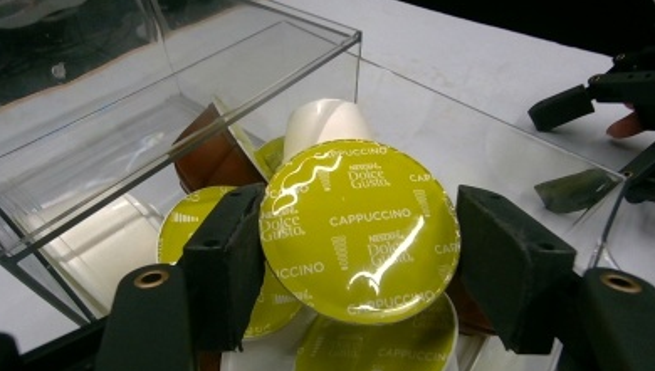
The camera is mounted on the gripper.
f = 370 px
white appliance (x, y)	No white appliance visible
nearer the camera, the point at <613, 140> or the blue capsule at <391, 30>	Not in this picture
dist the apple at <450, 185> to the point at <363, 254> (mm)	Not found
